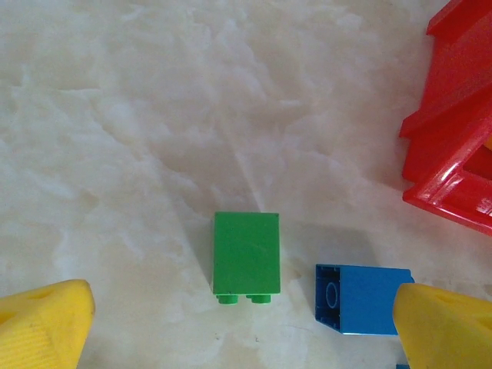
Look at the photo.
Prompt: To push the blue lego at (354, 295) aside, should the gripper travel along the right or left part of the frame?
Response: Right

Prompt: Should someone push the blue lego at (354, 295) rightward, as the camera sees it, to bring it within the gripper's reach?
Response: No

